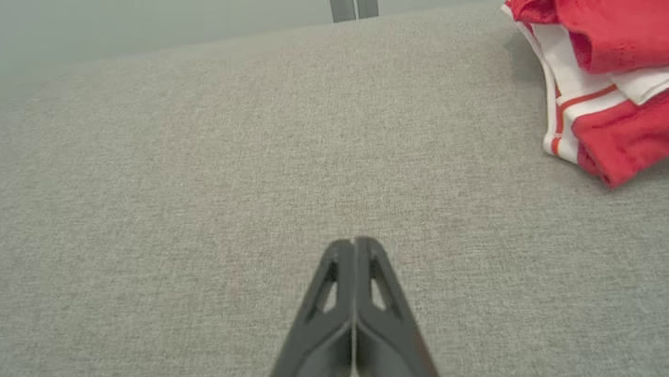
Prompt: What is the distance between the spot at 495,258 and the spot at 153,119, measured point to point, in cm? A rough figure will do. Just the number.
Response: 26

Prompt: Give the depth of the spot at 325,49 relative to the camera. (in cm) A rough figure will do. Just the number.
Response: 38

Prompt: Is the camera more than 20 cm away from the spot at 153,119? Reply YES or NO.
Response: YES

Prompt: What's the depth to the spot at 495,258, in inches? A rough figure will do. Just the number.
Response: 8

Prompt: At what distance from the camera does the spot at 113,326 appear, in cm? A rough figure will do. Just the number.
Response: 21

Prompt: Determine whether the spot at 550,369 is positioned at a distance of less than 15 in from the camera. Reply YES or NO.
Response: YES

